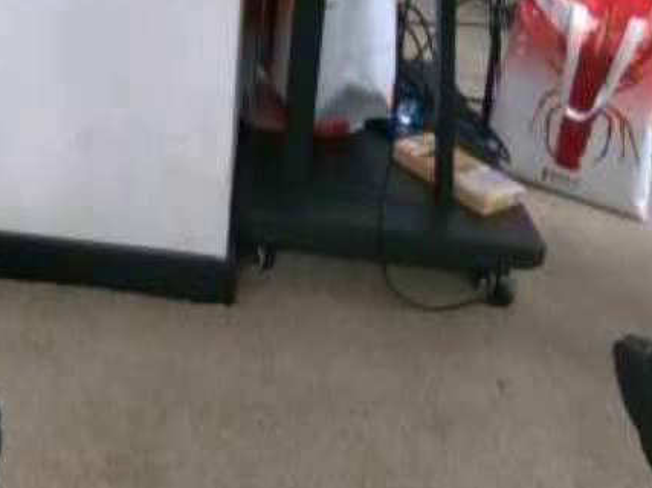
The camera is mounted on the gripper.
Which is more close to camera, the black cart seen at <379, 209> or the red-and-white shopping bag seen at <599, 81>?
Pretty sure it's the black cart.

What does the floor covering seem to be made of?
Carpet fabric

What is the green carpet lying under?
The carpet is beige, not green, and it lies under the black wheeled stand.

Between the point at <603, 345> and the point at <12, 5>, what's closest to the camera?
The nearer one is the point at <12, 5>.

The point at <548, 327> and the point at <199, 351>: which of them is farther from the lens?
The point at <548, 327> lies farther out.

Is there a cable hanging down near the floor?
Yes, a thin dark cable loops down to the floor.

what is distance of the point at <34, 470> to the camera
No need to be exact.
Close to 26 in.

